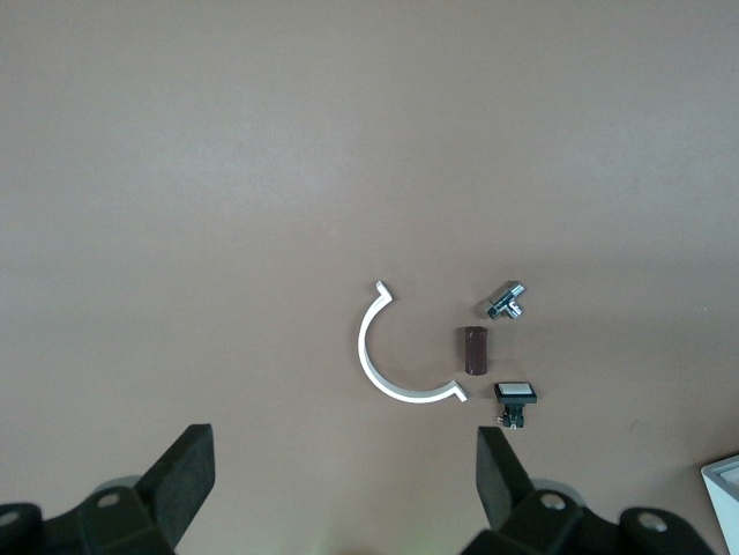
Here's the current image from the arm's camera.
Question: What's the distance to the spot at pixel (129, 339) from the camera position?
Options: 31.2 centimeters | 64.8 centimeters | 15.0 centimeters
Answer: 64.8 centimeters

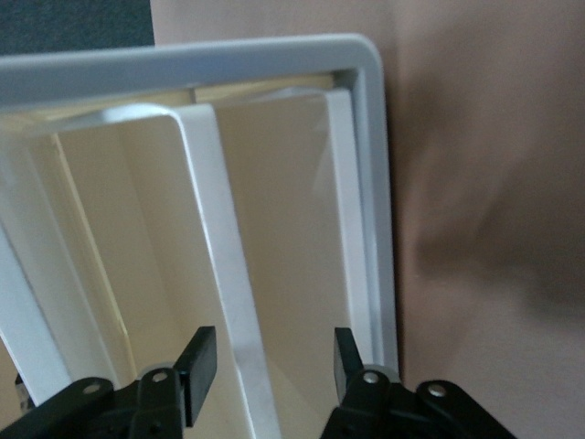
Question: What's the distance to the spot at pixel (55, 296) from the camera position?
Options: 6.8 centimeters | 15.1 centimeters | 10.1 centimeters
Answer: 15.1 centimeters

